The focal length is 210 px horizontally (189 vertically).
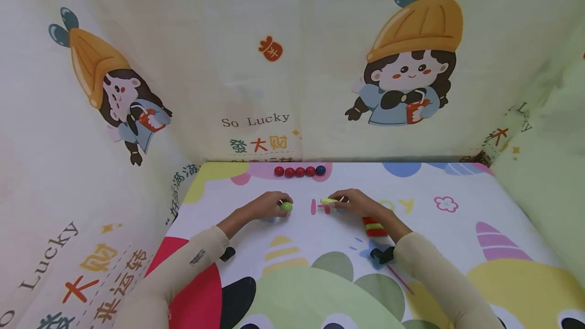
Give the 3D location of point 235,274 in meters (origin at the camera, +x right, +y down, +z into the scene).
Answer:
(-0.143, 0.300, 0.518)

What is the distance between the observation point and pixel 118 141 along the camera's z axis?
0.518 meters

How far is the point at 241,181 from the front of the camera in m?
0.726

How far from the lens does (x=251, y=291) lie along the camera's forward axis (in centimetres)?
48.0

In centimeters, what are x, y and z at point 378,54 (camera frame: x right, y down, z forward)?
(21.0, -29.9, 52.0)

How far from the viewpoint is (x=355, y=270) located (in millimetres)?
504

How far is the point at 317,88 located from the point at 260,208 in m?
0.400

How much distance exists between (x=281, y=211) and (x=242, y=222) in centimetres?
11.5

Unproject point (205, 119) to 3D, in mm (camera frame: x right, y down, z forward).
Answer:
(-276, -158, 665)

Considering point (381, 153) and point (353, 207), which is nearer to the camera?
point (353, 207)

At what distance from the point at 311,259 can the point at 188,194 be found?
45.8 centimetres

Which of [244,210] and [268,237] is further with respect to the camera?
[268,237]

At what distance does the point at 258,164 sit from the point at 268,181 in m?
0.108

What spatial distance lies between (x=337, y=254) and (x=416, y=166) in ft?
1.409

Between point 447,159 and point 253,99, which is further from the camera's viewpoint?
point 447,159

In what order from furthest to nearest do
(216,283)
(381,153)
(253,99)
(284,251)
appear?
(381,153), (253,99), (284,251), (216,283)

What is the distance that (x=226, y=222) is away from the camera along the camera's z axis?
47.3cm

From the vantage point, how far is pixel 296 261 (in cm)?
53.4

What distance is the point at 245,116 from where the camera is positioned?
64.3cm

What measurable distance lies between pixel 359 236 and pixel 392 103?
423mm

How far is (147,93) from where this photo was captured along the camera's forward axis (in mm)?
621

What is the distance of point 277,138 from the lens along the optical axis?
72.6 cm

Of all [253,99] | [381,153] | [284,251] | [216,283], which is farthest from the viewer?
[381,153]
